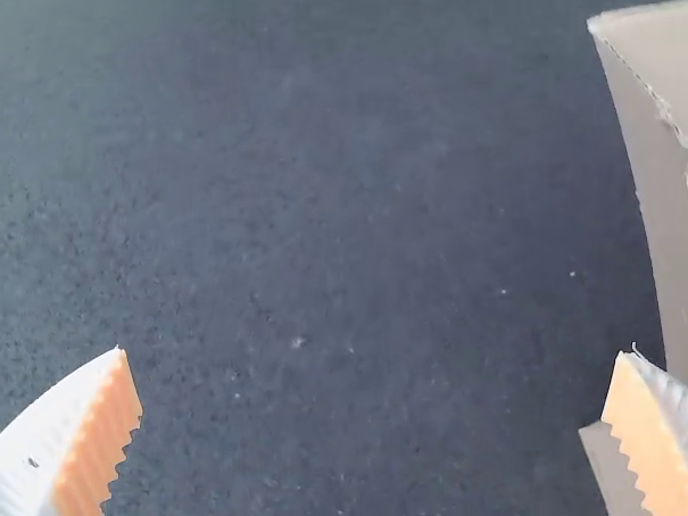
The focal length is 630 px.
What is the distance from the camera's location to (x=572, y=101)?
0.307 meters

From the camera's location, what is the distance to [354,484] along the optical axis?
25.5 centimetres

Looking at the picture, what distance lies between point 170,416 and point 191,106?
0.160 metres

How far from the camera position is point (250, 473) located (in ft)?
0.847

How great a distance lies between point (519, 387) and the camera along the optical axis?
0.867 feet

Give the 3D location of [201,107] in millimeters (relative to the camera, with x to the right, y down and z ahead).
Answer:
(-76, -79, 315)

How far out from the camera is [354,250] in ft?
0.942

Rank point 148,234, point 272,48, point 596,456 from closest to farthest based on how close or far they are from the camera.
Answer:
point 596,456, point 148,234, point 272,48

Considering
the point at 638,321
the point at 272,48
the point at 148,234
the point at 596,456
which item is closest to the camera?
the point at 596,456

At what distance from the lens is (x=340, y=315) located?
27.8 centimetres

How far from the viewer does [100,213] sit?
0.983ft

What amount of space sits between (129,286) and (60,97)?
13.4 cm

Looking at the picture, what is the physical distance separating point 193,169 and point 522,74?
0.179 m

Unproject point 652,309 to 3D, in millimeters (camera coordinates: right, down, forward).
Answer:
(148, 25, 270)

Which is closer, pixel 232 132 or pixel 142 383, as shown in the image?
pixel 142 383

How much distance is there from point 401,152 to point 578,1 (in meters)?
0.158

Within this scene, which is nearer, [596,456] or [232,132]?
[596,456]

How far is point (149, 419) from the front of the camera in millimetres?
267

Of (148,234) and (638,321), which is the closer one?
(638,321)

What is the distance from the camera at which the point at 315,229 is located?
0.291 meters

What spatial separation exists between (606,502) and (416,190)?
0.174 meters

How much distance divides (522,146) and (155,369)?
8.19 inches

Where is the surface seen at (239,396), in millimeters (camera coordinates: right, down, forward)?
(-47, 61, 269)
